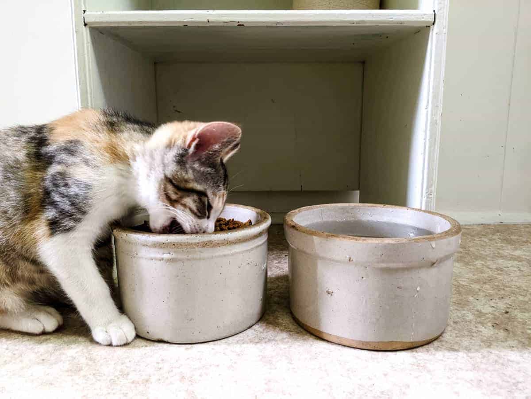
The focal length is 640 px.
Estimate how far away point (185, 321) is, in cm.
58.5
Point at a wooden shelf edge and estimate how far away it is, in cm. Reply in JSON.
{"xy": [259, 17], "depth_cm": 65.2}
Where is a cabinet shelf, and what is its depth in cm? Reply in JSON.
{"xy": [259, 34], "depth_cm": 72.0}
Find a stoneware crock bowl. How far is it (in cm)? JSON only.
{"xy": [371, 274], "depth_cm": 56.2}
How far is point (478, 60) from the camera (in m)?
0.978
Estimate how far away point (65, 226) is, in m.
0.569
